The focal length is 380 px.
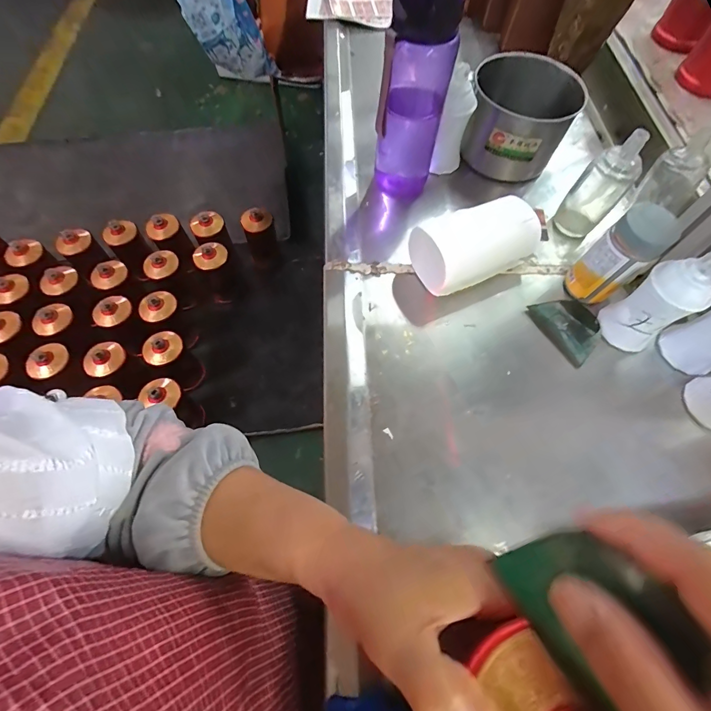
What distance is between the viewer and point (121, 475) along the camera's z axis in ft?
0.819

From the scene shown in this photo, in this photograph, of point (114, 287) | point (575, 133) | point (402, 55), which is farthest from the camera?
point (114, 287)

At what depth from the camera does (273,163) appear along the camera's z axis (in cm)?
125.5

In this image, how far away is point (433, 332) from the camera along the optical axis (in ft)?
1.885

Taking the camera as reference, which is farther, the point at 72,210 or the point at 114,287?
the point at 72,210

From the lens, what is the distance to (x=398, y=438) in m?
0.363

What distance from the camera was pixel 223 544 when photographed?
238mm

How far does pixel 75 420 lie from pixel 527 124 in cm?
55.9

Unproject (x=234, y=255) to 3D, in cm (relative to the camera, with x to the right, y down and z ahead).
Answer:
(-35.1, -28.8, 109.3)

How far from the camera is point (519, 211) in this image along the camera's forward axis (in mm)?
412

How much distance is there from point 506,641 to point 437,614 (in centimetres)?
2.9

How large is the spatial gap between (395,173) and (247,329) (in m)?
0.678

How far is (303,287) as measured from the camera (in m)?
1.106

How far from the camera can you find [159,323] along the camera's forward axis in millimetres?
911

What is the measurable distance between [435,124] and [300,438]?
0.730 m

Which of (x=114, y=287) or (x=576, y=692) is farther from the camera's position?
(x=114, y=287)

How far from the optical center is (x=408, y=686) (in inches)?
5.82

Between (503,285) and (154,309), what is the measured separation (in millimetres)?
800

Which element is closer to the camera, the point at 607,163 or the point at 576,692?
the point at 576,692

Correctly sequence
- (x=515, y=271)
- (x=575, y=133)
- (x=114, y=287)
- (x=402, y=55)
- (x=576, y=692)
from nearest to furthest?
(x=576, y=692)
(x=402, y=55)
(x=515, y=271)
(x=575, y=133)
(x=114, y=287)

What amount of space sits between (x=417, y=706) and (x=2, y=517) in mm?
204

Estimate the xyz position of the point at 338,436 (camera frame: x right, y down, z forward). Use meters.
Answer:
(-0.016, 0.076, 0.354)

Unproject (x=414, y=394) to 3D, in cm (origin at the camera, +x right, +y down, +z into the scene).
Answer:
(6.0, 4.0, 38.8)
